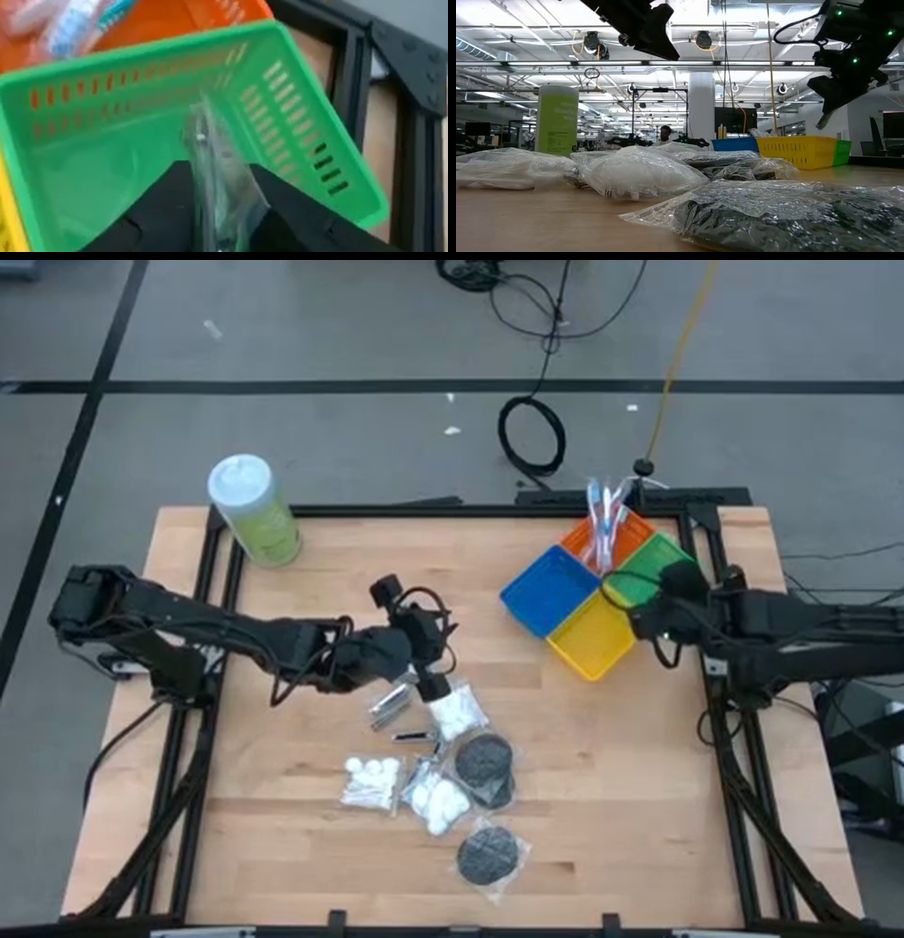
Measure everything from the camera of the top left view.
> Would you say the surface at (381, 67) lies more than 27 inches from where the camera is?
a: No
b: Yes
a
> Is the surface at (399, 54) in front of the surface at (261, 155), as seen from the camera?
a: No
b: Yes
a
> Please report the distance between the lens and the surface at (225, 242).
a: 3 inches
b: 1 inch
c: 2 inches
a
